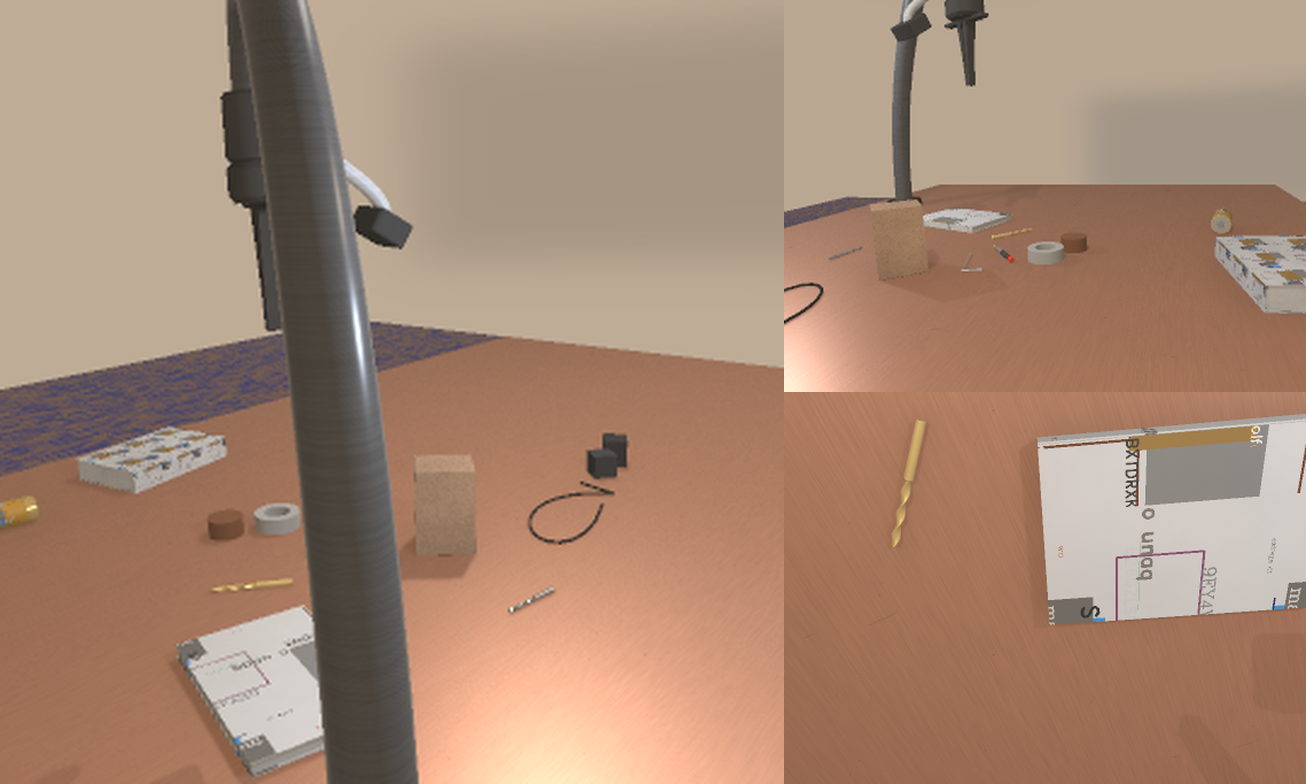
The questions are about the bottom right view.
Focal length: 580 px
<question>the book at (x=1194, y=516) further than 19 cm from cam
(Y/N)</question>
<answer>Y.</answer>
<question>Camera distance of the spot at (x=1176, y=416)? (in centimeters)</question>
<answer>Approx. 35.0 cm.</answer>
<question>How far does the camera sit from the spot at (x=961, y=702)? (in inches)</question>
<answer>Approx. 17.7 in.</answer>
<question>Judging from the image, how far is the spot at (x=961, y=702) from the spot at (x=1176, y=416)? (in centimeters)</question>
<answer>Approx. 25.6 cm.</answer>
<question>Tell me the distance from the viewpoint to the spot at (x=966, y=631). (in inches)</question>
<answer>Approx. 16.4 in.</answer>
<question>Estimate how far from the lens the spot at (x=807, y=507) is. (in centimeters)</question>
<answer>Approx. 36.7 cm.</answer>
